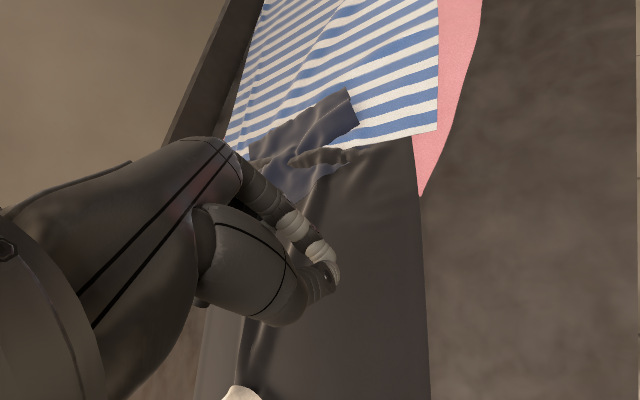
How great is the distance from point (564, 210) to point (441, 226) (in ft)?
0.331

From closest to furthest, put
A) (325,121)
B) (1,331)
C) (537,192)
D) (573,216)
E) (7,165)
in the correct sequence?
(1,331) < (573,216) < (537,192) < (325,121) < (7,165)

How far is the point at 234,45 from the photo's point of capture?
754mm

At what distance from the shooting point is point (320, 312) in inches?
14.38

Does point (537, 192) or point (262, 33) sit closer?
point (537, 192)

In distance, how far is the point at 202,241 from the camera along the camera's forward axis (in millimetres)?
73

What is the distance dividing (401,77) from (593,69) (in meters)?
0.203

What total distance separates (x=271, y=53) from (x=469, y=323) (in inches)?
25.31

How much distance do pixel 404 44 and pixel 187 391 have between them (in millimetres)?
592

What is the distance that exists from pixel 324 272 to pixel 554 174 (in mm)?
258

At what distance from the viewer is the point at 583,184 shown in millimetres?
259

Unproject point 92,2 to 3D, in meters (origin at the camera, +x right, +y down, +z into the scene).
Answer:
(-0.568, -0.493, 0.773)

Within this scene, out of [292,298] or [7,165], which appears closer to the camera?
[292,298]

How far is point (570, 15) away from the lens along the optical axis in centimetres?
31.8

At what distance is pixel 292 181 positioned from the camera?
18.81 inches

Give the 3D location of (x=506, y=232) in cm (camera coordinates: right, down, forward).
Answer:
(16.9, 2.9, 28.0)

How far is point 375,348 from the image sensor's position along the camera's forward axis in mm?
311

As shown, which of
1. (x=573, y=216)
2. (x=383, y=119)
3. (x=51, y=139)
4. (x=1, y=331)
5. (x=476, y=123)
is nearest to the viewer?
(x=1, y=331)

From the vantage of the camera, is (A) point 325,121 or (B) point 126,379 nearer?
(B) point 126,379

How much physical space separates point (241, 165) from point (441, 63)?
1.203 ft

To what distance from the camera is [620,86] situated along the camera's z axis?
269 millimetres

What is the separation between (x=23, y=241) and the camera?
4.3cm

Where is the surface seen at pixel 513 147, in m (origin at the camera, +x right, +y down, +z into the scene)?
(0.190, -0.051, 0.304)
